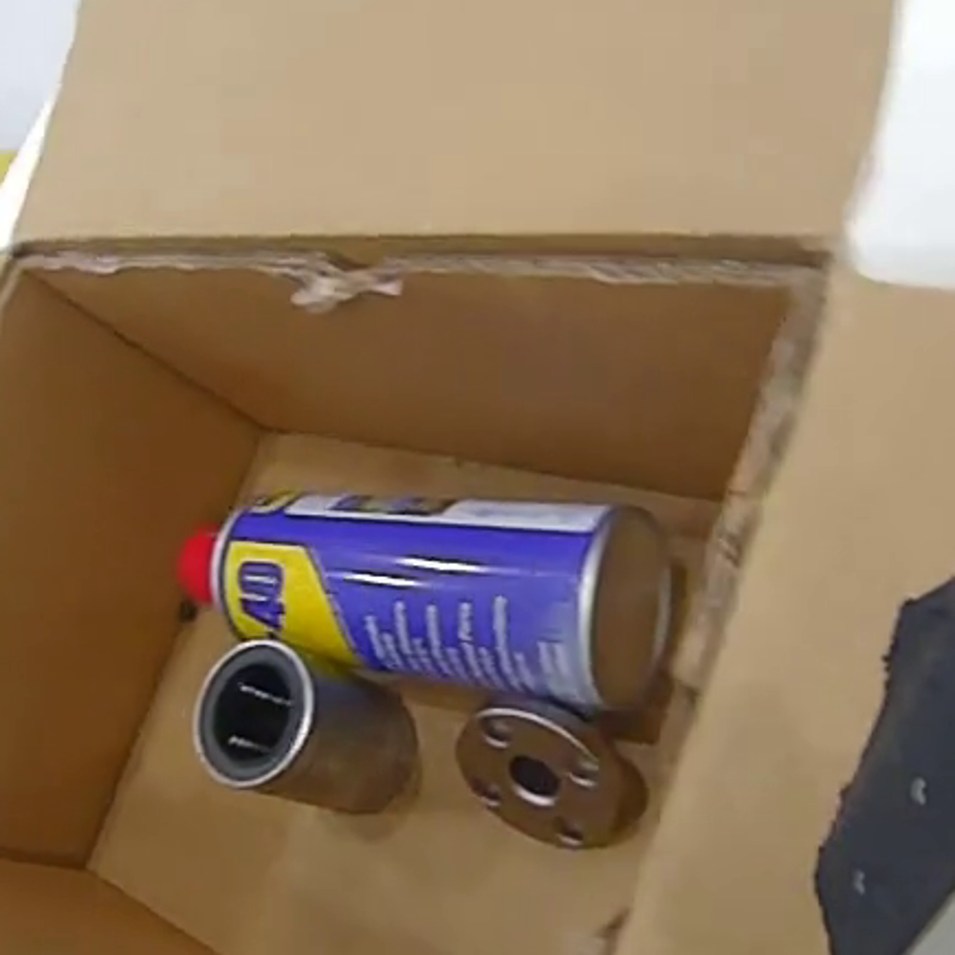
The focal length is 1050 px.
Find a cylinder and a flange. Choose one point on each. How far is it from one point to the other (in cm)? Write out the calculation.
Cylinder: pixel (304, 729), depth ≈ 34.6 cm
Flange: pixel (549, 780), depth ≈ 34.6 cm
Gap in the image plane ≈ 8.2 cm
Depth gap = 34.6 − 34.6 = 0.0 cm
Straight-line distance = √(gap in the image plane² + depth gap²) = √(8.2² + 0.0²) = 8.2 cm
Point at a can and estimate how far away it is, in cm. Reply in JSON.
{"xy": [432, 597], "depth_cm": 34.3}
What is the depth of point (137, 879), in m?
0.45
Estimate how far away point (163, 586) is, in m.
0.48
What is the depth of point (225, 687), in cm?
37.3
